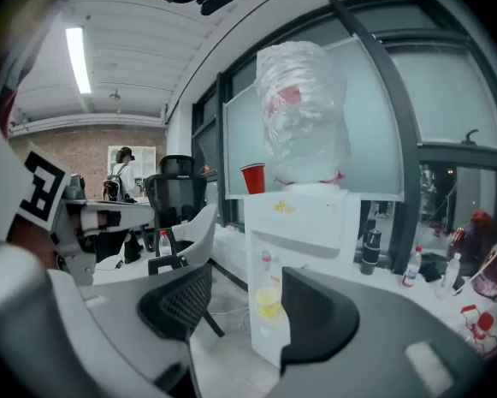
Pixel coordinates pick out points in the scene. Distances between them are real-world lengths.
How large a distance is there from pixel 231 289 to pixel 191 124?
2.63m

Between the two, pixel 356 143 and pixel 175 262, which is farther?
pixel 356 143

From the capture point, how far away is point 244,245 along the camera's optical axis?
1.09m

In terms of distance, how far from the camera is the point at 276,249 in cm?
35.6

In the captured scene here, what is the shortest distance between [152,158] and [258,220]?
307.2 cm

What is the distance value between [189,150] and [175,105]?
43.83 inches

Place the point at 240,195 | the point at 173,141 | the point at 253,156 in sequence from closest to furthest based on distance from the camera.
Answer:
the point at 253,156 < the point at 240,195 < the point at 173,141

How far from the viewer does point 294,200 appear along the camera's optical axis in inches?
10.75

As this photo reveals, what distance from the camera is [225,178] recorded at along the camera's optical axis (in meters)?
1.58

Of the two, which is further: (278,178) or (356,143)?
(356,143)

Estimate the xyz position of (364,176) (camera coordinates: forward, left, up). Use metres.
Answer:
(0.637, -0.712, 0.149)

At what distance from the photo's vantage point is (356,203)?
190 millimetres

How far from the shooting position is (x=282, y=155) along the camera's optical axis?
339 millimetres

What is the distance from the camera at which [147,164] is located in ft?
7.59

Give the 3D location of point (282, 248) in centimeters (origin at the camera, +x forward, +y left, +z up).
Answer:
(34.1, -9.7, -13.9)

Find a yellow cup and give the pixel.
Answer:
(268,301)

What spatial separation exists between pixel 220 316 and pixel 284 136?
1093mm

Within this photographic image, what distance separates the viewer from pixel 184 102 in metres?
1.98
